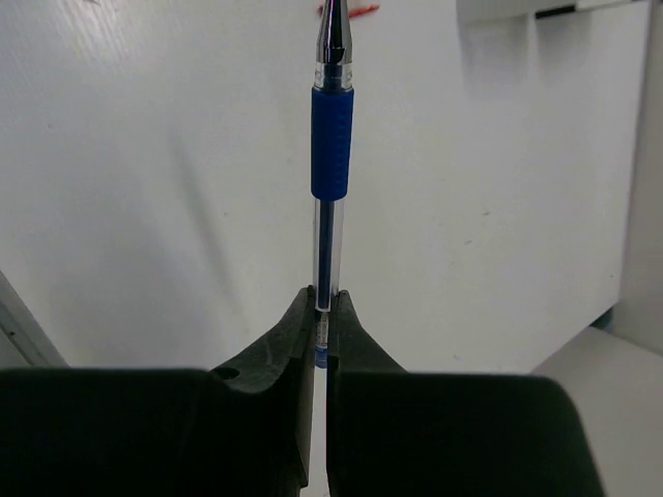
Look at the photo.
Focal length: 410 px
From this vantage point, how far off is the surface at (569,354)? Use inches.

26.8 inches from the camera.

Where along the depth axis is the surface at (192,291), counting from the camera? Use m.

Approximately 0.302 meters.

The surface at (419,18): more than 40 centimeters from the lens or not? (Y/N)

N

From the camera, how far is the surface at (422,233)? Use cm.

It's about 40.4 centimeters away.

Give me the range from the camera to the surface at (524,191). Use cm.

It's roughly 46.6 centimeters from the lens.

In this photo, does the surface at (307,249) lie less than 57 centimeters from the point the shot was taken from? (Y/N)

Y

